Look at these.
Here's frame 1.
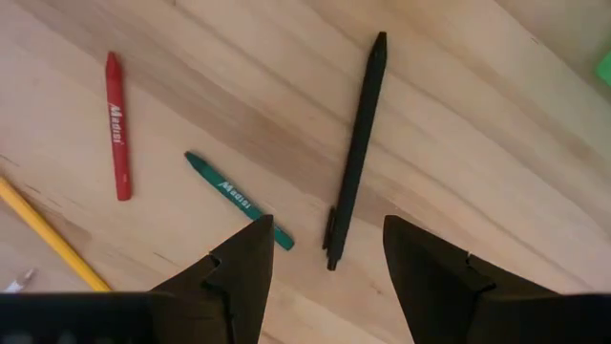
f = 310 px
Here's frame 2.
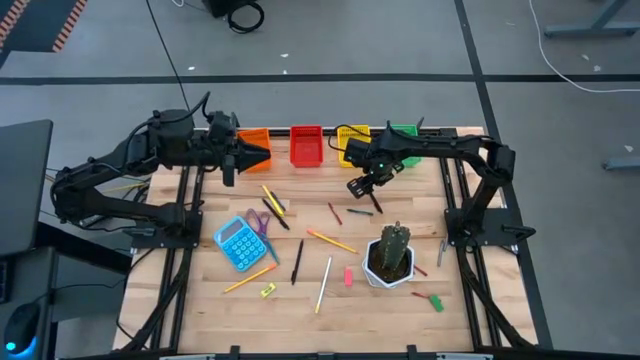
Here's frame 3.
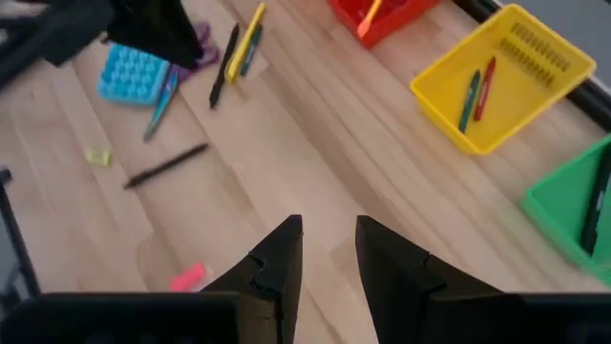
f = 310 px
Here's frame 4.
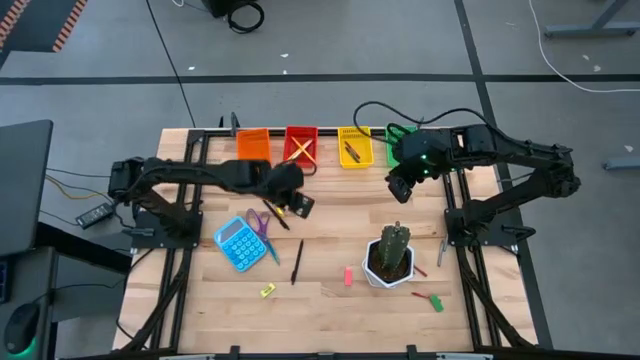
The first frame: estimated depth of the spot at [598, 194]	185 mm
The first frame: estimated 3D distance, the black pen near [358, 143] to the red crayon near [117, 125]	144 mm
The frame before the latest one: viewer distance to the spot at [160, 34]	266 mm
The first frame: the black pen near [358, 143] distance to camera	179 mm
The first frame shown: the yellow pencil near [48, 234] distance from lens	210 mm
